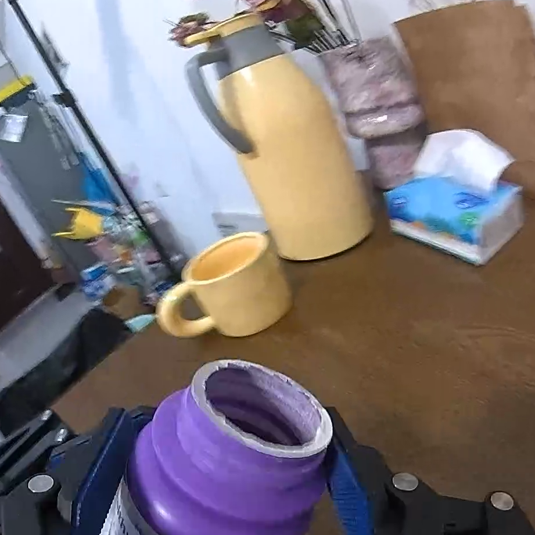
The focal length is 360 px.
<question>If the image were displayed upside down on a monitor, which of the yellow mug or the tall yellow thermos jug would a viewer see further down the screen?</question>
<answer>the tall yellow thermos jug</answer>
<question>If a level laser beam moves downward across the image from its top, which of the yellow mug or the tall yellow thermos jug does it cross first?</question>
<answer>the tall yellow thermos jug</answer>
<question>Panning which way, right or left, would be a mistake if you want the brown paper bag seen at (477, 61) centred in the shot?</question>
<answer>left</answer>
